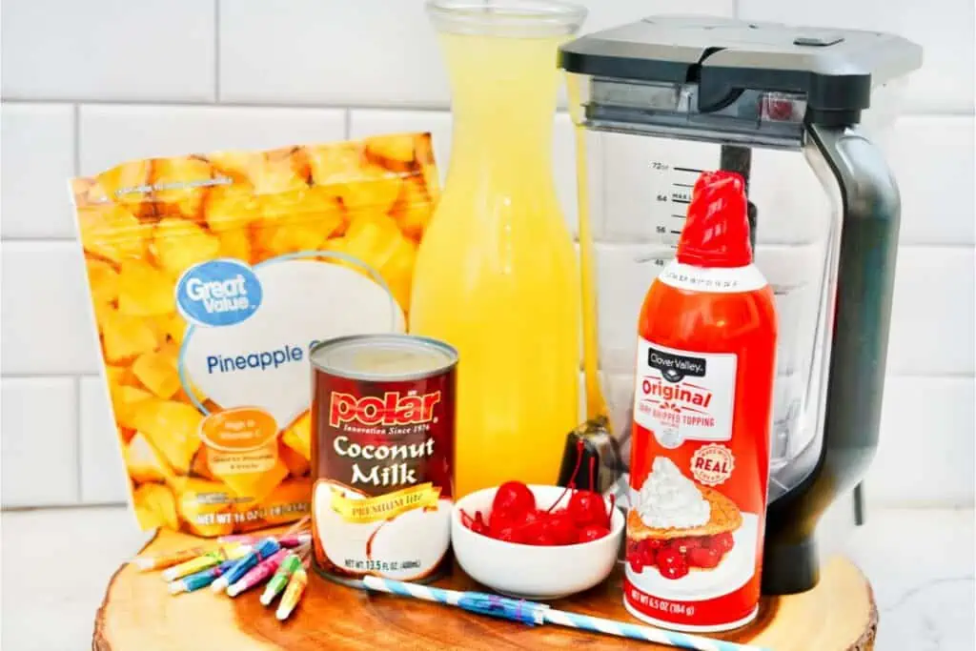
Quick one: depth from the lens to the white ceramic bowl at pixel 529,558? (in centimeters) 94.4
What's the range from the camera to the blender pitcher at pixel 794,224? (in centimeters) 99.1
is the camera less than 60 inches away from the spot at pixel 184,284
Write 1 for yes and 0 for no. 1
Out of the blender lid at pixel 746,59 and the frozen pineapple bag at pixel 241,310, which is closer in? blender lid
